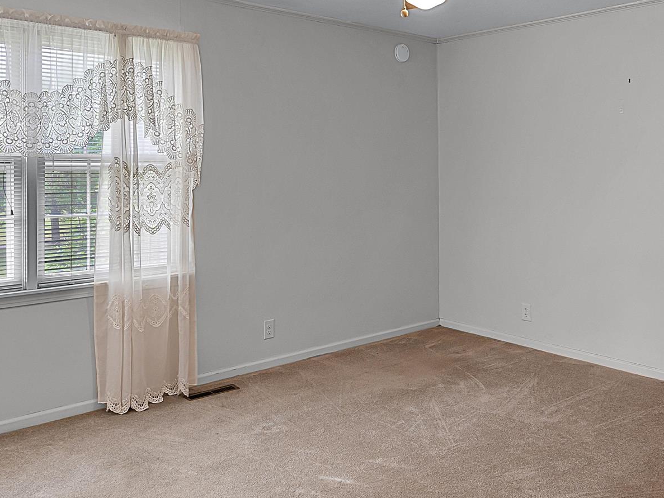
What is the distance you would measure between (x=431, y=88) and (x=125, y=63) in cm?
266

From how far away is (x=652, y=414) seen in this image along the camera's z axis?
4232 mm

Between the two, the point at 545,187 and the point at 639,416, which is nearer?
the point at 639,416

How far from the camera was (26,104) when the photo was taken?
12.5 feet

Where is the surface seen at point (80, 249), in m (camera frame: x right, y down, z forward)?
(-1.38, -0.02, 4.22)

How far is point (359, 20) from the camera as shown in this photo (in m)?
5.20

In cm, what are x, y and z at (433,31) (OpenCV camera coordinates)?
(76, -164, 557)

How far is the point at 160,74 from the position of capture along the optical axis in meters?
4.32

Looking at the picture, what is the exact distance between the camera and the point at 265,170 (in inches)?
195

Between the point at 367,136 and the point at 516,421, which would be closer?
the point at 516,421

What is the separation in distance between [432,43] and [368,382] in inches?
108

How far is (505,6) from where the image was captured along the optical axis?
15.4 feet

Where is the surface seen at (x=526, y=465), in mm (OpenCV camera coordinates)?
(889, 970, 3608)

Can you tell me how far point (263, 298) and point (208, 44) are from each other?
5.47 ft

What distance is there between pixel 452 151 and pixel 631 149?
150 cm

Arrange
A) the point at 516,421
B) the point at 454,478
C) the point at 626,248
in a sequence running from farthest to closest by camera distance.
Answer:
1. the point at 626,248
2. the point at 516,421
3. the point at 454,478

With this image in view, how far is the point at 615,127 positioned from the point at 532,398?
1.82 m

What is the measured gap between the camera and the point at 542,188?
17.6 ft

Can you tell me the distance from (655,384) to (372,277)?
6.63 feet

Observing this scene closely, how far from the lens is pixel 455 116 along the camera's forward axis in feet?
19.3

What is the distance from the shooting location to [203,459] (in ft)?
12.1

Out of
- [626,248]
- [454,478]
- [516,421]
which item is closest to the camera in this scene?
[454,478]

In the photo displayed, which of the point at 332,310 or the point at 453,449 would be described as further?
the point at 332,310
